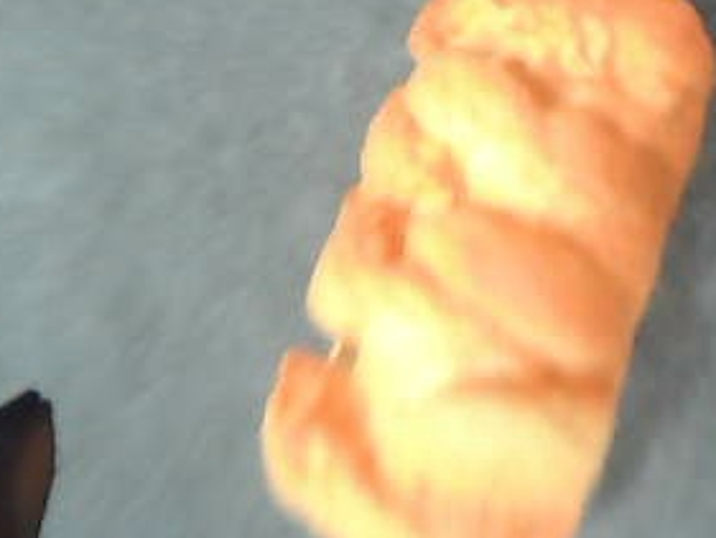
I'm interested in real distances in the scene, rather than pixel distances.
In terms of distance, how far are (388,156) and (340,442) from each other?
5.0 cm

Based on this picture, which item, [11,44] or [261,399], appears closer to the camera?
[261,399]

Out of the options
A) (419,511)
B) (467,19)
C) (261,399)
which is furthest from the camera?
(261,399)

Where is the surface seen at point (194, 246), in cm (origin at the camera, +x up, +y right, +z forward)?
(0.5, -3.5, 24.6)

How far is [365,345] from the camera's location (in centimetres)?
18.7

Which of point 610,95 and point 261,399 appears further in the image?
point 261,399

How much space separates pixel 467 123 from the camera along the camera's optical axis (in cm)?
19.1

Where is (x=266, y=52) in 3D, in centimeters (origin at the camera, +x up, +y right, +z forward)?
(4.7, -2.0, 24.7)

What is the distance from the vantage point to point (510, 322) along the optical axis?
0.585 ft

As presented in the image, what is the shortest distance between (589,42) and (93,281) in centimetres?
12.1

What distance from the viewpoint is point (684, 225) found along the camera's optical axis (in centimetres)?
21.8

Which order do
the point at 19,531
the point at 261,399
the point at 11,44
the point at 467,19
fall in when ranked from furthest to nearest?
the point at 11,44, the point at 261,399, the point at 467,19, the point at 19,531

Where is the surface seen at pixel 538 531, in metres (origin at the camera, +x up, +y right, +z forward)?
(-0.040, 0.028, 0.180)

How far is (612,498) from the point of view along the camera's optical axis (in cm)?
21.6

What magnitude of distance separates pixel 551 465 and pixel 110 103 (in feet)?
0.440

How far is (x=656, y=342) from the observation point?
217mm

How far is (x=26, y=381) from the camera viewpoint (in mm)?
253

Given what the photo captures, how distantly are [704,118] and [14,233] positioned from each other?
0.151m

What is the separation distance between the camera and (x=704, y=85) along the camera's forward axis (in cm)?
19.7

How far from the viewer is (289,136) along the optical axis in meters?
0.243

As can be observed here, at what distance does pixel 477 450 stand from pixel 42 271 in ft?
0.397

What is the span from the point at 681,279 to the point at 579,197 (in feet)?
0.143

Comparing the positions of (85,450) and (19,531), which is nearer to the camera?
(19,531)
